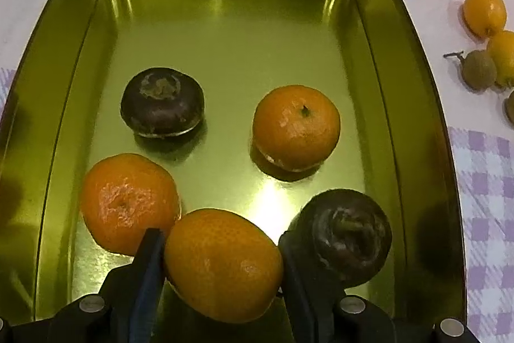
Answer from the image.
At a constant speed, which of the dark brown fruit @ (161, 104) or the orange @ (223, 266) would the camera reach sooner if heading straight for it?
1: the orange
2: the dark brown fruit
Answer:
1
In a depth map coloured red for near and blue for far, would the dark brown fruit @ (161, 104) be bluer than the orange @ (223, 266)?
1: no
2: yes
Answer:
2
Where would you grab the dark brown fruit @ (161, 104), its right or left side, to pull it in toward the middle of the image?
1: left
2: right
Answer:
2
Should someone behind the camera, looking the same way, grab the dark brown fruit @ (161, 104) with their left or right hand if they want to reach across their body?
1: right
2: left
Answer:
1
